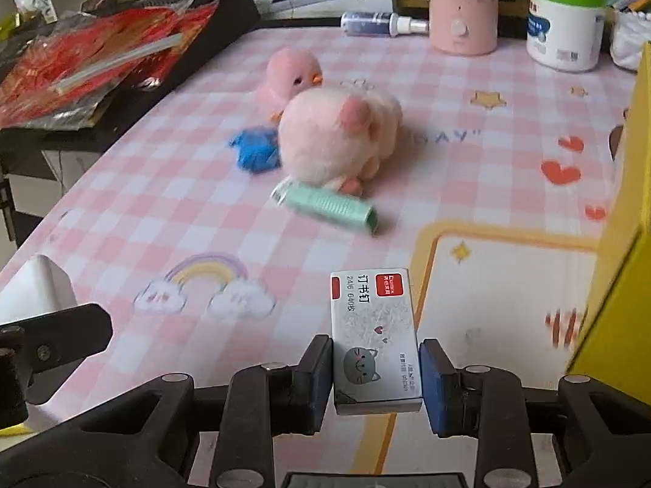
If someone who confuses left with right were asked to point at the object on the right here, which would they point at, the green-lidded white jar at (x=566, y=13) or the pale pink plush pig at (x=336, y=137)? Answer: the pale pink plush pig
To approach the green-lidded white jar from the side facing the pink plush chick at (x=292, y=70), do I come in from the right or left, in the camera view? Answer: left
